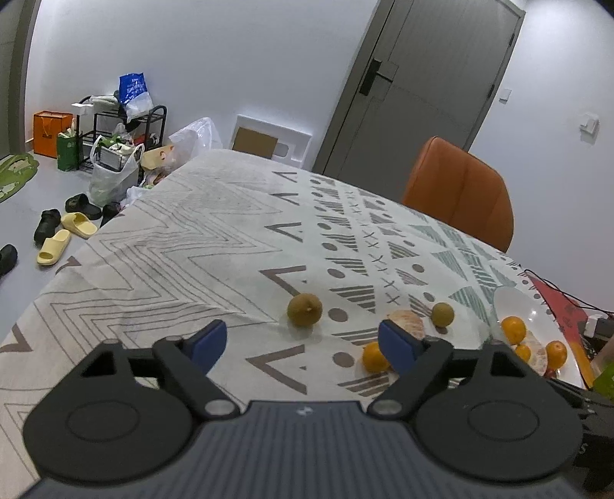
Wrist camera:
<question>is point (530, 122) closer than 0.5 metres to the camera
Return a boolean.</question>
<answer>False</answer>
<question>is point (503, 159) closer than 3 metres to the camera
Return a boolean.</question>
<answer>True</answer>
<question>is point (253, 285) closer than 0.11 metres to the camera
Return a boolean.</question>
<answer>False</answer>
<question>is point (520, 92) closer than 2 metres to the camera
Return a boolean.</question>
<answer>True</answer>
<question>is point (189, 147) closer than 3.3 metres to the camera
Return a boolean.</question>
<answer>True</answer>
